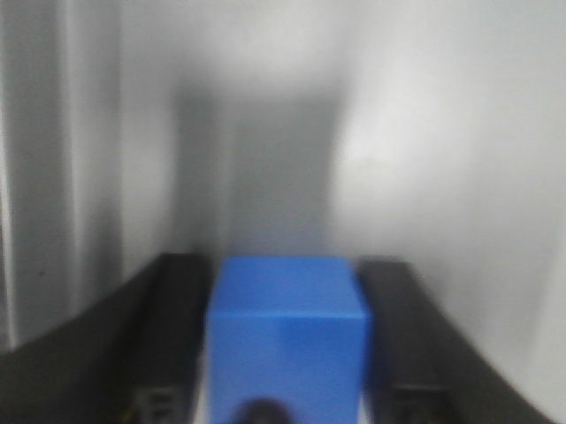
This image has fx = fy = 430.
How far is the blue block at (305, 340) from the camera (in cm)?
8.8
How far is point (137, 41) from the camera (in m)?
0.11
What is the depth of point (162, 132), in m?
0.12
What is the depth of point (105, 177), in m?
0.12
